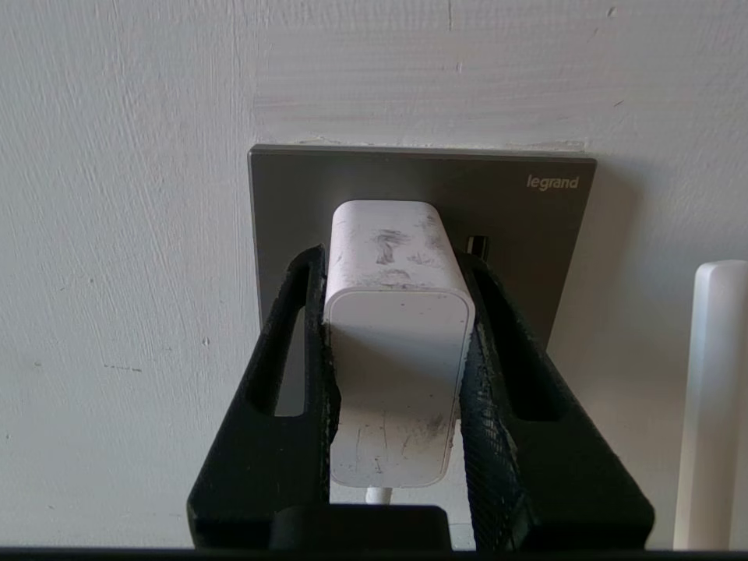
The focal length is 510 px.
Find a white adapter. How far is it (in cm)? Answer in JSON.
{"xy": [397, 312], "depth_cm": 9.6}
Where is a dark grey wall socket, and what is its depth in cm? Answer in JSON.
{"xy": [516, 206], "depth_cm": 13.4}
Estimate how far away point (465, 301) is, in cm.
9.5
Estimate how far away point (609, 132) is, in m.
0.130
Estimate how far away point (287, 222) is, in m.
0.138
